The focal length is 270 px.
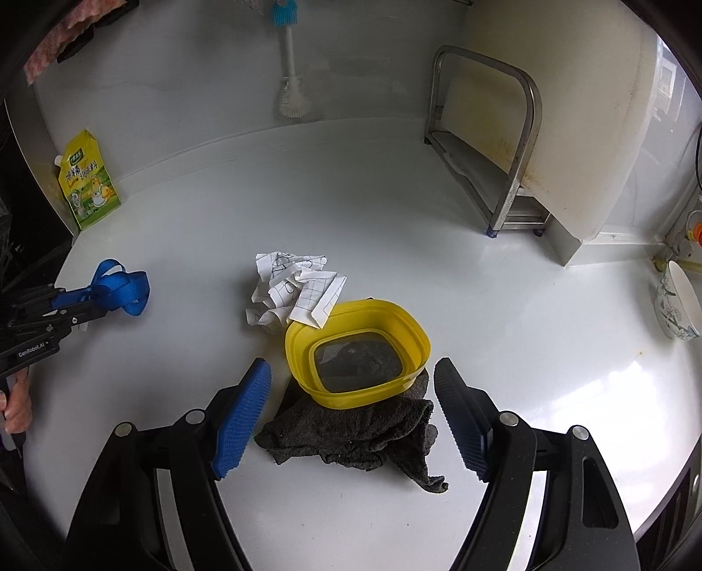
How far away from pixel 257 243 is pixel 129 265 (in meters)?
0.180

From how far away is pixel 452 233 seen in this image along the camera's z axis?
0.248m

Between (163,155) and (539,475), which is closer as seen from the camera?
(539,475)

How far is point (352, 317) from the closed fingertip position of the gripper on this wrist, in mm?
40

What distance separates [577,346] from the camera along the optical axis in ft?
0.585

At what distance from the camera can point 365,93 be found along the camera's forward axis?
295 mm

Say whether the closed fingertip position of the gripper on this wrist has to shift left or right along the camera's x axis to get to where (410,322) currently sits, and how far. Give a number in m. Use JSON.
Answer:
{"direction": "right", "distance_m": 0.030}

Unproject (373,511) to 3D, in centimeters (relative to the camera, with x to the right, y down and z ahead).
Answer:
(1.3, 13.2, 12.9)

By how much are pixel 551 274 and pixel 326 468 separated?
0.266m

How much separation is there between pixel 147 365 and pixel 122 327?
0.218 feet

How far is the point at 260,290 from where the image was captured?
0.178 meters

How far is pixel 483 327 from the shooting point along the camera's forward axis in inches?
7.62

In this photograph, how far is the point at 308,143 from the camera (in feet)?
1.142

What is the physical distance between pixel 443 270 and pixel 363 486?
0.180 meters

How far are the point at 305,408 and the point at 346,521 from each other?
3.35 inches

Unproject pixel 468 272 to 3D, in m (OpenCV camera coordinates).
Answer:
(0.103, -0.024, 0.222)

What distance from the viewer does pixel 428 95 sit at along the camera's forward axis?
0.968 feet

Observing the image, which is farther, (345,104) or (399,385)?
(345,104)

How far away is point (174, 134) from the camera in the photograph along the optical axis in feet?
0.947

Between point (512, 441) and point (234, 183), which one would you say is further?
point (234, 183)

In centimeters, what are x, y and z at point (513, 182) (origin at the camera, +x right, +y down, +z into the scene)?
(13.9, -10.1, 18.7)

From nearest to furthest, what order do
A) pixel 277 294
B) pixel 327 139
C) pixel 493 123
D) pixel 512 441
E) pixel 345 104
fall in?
pixel 512 441 → pixel 277 294 → pixel 493 123 → pixel 345 104 → pixel 327 139

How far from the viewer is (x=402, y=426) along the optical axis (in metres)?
0.114

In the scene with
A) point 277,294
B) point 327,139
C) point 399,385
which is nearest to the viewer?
point 399,385

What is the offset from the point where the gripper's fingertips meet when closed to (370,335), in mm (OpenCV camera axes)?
(10, -15, 32)

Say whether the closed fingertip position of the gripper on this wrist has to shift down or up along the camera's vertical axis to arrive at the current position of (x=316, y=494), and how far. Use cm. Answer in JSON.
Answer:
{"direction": "down", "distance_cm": 8.6}

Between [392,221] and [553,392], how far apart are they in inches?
8.50
